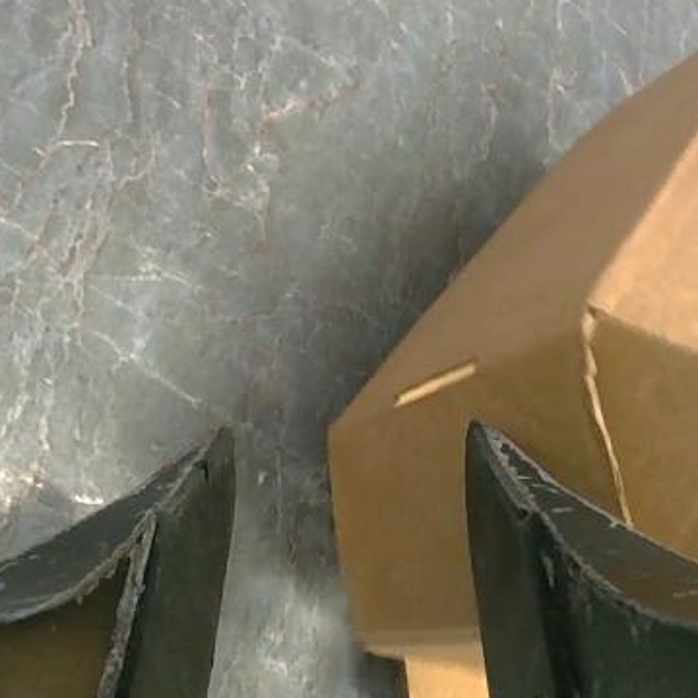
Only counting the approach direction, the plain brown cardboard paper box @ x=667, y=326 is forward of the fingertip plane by 0.6 centimeters.
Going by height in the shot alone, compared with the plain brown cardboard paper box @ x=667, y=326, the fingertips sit lower.
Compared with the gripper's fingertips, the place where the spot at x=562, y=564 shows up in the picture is lower.
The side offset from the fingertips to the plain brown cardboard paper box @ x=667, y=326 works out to 5.6 centimeters to the right.
